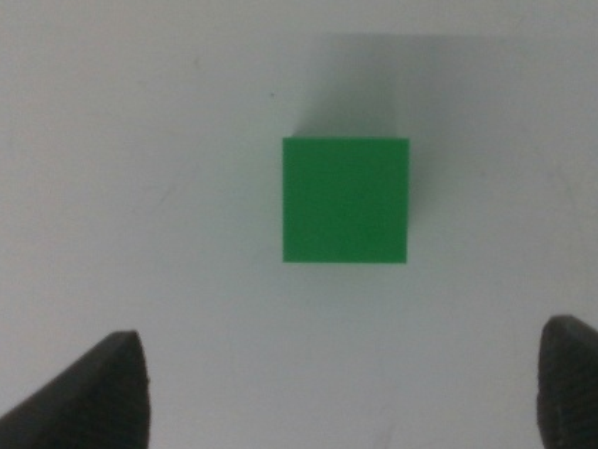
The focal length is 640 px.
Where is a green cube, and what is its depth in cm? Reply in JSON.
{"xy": [347, 199], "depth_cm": 24.4}
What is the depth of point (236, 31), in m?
0.292
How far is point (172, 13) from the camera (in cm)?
29.1
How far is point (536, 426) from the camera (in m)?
0.305
